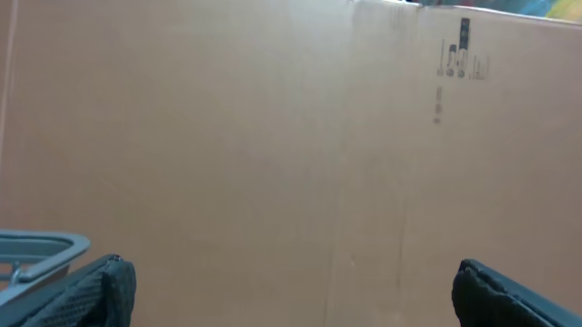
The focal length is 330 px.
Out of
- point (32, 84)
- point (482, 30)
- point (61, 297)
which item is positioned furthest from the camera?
point (482, 30)

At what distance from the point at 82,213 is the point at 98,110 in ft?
0.648

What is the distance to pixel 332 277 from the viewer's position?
0.661 m

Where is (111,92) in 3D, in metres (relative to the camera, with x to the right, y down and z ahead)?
(-0.340, -0.134, 0.624)

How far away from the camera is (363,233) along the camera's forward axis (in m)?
0.665

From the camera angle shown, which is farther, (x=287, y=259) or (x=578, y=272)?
(x=578, y=272)

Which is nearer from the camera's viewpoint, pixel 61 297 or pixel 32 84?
pixel 61 297

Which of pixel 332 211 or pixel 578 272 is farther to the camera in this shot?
pixel 578 272

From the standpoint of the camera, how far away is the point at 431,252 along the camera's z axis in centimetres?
67.9

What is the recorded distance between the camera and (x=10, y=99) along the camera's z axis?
2.003ft

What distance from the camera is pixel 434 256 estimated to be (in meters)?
0.679

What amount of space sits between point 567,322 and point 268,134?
59.8cm

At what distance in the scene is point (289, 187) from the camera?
0.651m

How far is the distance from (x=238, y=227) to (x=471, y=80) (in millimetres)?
558

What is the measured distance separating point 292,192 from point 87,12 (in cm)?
51.7

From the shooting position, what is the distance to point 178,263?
64.0 cm

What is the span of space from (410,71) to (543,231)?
44.3cm

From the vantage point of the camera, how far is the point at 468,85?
68.0 cm

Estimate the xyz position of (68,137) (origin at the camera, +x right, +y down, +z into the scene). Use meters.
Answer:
(-0.418, -0.048, 0.620)

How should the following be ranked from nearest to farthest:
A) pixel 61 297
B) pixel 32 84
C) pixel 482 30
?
pixel 61 297 → pixel 32 84 → pixel 482 30

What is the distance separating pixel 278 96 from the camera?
0.647m

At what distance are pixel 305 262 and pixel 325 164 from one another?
0.197 meters

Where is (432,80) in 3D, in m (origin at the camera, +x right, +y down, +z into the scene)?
(0.288, -0.169, 0.673)
